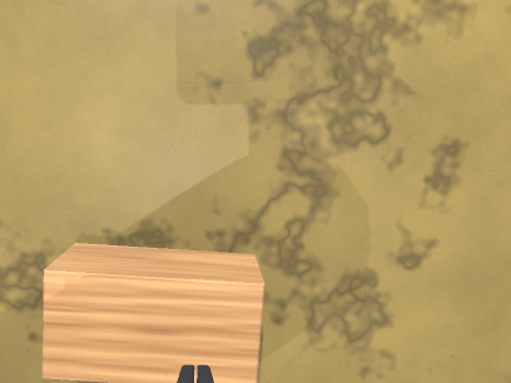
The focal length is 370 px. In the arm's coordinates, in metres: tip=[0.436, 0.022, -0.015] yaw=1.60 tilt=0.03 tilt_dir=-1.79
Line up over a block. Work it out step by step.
Block: pixel (152, 316)
Going straight down, the gripper lands at: (197, 336)
Gap right in the picture ≈ -0.018 m
Gap up in the picture ≈ 0.009 m
Picture right, in the arm's axes = (cos(yaw), sin(yaw)) = (cos(1.60), sin(1.60)) = (-0.029, 1.000)
Picture up, in the arm's axes = (-sin(yaw), cos(yaw)) = (-1.000, -0.029)
Move = gap right × picture right + gap up × picture up = -0.018 × (-0.029, 1.000) + 0.009 × (-1.000, -0.029) = (-0.008, -0.018) m
New position = tip + move = (0.436, 0.022) + (-0.008, -0.018) = (0.428, 0.004) m
Length of the move = √((-0.008)² + (-0.018)²) = 0.01970 m
Lined up to begin with (within 0.02 m)? 0.01970 < 0.02, so yes
